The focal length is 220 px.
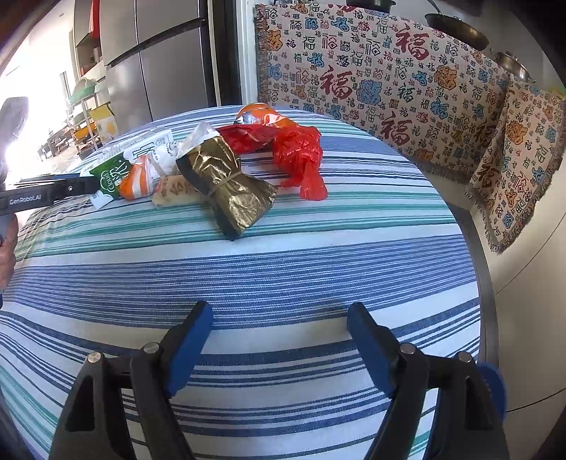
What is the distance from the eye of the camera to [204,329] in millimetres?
99

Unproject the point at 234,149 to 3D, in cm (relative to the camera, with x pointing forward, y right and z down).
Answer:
(21.1, -4.7, -9.9)

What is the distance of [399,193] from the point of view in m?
0.20

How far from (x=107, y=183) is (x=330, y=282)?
0.814 feet

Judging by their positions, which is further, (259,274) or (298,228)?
(298,228)

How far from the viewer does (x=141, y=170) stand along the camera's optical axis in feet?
0.59

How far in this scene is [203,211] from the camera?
17.8 cm

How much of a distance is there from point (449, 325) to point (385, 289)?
5.9cm

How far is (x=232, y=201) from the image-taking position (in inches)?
5.93

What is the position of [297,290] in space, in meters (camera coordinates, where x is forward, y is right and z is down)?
(0.132, 0.011, 0.029)

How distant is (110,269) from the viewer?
0.14 m

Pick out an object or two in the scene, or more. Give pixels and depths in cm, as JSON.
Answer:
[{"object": "foil packet", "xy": [226, 188], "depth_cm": 15.0}]

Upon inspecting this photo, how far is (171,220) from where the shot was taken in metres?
0.17

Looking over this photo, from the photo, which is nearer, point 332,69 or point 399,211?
point 399,211

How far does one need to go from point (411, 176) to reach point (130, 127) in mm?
1523

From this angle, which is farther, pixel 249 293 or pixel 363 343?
pixel 249 293

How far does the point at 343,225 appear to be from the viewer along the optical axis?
16.9 cm

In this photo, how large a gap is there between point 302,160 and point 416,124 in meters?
0.73
